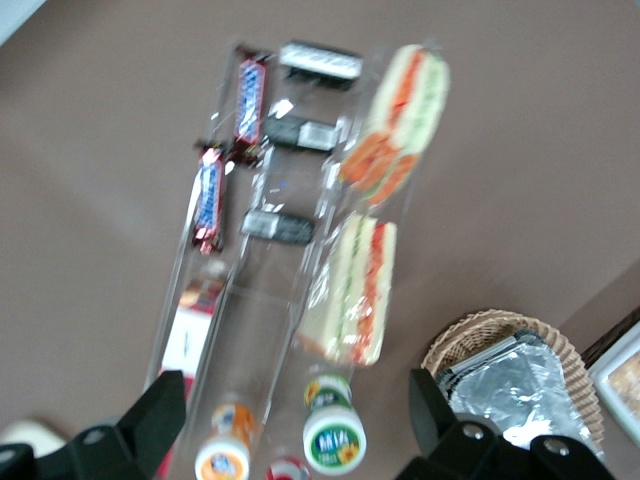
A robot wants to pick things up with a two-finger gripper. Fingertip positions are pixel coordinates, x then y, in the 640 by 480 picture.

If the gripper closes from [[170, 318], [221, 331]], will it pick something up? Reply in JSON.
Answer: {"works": true}

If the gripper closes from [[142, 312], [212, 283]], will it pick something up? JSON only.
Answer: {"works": false, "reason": "slips"}

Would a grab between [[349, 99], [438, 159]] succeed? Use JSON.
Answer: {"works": true}

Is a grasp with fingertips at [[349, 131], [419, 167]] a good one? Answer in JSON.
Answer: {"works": true}

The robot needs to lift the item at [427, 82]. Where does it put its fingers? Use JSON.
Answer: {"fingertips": [[354, 99], [442, 147]]}

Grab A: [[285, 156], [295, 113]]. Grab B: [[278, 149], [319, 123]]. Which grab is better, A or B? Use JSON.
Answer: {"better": "A", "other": "blocked"}

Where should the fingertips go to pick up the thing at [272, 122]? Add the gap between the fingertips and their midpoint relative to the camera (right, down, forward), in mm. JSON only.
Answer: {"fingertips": [[294, 160], [303, 112]], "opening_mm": 53, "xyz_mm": [-28, -116, 428]}

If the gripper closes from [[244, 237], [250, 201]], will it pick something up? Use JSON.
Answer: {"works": true}

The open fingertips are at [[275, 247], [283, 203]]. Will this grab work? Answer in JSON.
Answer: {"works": true}

